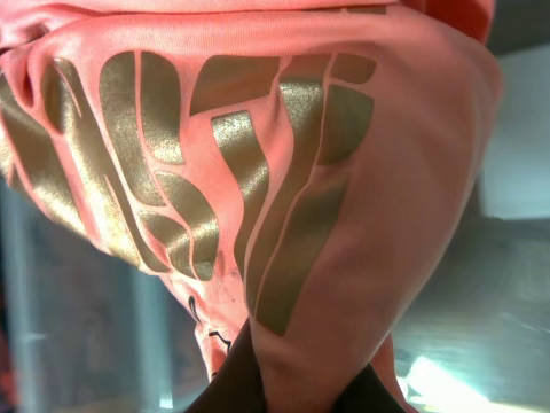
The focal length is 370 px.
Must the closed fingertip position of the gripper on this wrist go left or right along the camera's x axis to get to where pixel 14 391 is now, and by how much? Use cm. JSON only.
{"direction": "left", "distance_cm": 22.0}

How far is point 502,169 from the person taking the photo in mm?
157

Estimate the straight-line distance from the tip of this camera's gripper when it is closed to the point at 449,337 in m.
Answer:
0.12

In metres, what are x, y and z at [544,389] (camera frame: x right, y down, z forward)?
(0.117, 0.080, 0.153)

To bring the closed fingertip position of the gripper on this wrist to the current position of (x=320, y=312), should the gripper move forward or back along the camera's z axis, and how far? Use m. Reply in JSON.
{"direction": "back", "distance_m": 0.028}

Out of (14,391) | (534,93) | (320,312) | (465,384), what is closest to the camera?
(320,312)

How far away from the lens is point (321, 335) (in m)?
0.07

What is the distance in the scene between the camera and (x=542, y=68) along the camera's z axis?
0.15 meters

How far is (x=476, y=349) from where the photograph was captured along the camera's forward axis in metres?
0.17

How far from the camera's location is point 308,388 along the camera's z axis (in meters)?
0.06

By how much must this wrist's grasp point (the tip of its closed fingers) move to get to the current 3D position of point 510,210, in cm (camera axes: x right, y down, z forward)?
(9.8, -3.3, 6.2)

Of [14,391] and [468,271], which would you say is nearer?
[468,271]

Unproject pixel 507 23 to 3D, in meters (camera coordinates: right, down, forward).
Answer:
(0.100, -0.079, 0.153)

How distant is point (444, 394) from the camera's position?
0.579 ft

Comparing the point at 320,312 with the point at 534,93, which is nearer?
the point at 320,312

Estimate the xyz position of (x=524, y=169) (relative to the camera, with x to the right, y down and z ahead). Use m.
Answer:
(0.108, -0.016, 0.153)

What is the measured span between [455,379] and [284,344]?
14.9 centimetres

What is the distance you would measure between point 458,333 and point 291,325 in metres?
0.14

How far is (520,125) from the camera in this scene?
6.01 inches

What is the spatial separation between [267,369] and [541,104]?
0.518ft

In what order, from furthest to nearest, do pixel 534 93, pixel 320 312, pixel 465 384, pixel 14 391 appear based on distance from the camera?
pixel 14 391 > pixel 465 384 > pixel 534 93 > pixel 320 312

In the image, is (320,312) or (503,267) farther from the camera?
(503,267)

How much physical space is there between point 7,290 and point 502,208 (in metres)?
0.38

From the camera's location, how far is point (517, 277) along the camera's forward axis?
15.6 centimetres

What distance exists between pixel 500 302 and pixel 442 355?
38 millimetres

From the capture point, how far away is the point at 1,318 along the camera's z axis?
332 mm

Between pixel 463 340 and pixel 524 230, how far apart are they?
59 millimetres
